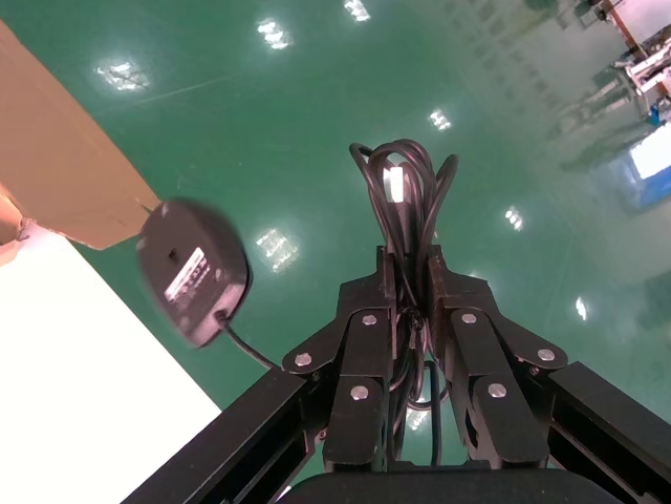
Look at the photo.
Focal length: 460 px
> Determine the distance from the surface at x=394, y=259 to the surface at x=387, y=292. No need to be exact.
2 centimeters
> How far away does the surface at x=566, y=404 sit from the point where this was shot?
A: 9 centimeters
B: 5 centimeters
C: 15 centimeters
A
> Q: distance between the surface at x=117, y=416 and the surface at x=44, y=391?
A: 24 centimeters
B: 6 centimeters
C: 12 centimeters
B
> Measure how much further back the surface at x=68, y=259 is relative to the surface at x=394, y=259.
A: 16 centimeters
B: 32 centimeters
C: 63 centimeters
B
> In three-dimensional space, how far apart are the surface at x=68, y=259 and the surface at x=566, y=404?
A: 49 centimeters
B: 14 centimeters
C: 26 centimeters
D: 93 centimeters
A
> Which is closer to the camera if you compare the surface at x=387, y=292 and the surface at x=44, y=391?
A: the surface at x=387, y=292
B: the surface at x=44, y=391
A
